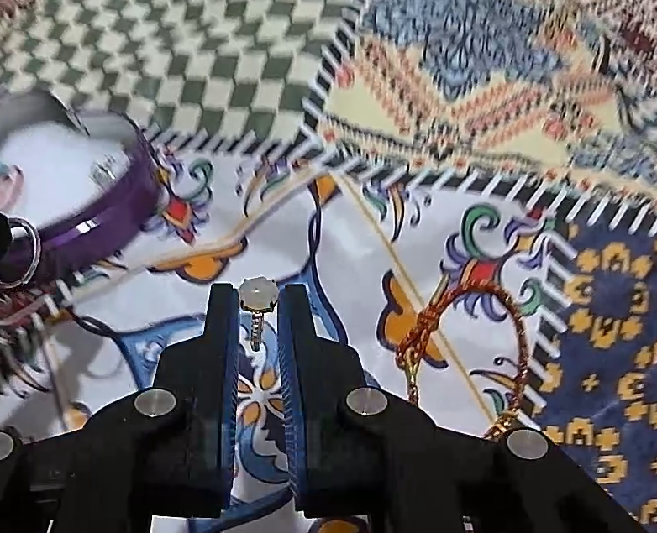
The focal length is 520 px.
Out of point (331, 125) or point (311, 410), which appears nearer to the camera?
point (311, 410)

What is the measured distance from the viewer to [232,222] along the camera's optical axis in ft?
0.731

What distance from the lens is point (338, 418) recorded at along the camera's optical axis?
84 millimetres

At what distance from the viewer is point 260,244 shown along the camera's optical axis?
0.217 metres

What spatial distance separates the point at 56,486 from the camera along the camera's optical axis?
0.065 meters

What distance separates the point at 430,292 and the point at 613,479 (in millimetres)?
109

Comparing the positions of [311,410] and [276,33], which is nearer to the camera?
[311,410]

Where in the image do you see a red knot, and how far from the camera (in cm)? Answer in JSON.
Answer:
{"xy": [467, 342], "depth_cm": 19.4}

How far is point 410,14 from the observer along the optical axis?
0.240 metres

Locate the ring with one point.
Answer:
[19,255]

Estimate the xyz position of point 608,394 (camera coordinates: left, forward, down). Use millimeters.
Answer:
(-115, 187, 56)

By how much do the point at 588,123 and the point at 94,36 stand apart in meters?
0.288

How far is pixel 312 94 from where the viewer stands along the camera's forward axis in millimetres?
220

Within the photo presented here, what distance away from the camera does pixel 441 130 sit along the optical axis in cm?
22.5

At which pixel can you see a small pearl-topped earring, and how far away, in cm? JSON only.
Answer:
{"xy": [257, 297], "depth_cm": 13.1}

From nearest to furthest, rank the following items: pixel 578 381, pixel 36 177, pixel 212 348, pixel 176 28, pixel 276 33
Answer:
1. pixel 212 348
2. pixel 578 381
3. pixel 36 177
4. pixel 276 33
5. pixel 176 28

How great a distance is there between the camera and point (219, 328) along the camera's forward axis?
101mm

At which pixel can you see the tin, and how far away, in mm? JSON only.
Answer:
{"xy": [97, 199], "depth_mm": 193}

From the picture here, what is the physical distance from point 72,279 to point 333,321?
11.6 cm

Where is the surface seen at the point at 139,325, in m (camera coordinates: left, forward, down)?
(0.073, 0.196, 0.025)

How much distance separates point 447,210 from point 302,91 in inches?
3.30
